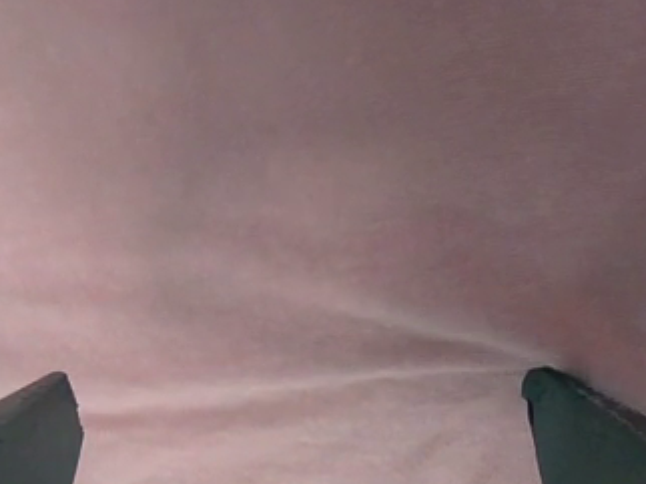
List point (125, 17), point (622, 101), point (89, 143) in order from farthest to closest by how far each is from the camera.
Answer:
point (89, 143), point (125, 17), point (622, 101)

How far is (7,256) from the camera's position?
18.2 cm

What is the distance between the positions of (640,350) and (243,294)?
3.04 inches

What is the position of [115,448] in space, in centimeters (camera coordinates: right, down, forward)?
(-5.9, 5.9, 21.8)

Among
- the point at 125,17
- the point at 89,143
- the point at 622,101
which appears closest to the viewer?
the point at 622,101

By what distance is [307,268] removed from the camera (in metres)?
0.152

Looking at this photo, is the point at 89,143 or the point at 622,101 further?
the point at 89,143

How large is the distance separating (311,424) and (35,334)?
0.075 m

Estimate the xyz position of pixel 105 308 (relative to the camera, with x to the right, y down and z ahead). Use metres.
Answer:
(-0.051, 0.016, 0.181)

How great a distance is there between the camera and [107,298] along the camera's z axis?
178mm

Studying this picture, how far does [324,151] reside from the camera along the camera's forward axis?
0.136 meters

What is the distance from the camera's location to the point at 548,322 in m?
0.139

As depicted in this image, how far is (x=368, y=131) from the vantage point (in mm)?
131

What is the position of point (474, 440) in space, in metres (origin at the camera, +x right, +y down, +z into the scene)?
(0.032, 0.042, 0.164)

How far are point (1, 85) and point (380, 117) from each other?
7.6 cm

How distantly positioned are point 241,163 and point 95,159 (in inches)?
1.27

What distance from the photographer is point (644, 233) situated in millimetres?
122

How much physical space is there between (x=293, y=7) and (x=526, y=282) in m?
0.060

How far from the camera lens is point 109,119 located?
0.485 ft

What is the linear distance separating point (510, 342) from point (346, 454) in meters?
0.058

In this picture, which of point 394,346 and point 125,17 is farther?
point 394,346

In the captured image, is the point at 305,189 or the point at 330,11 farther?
the point at 305,189

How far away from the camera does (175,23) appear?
13.0 centimetres
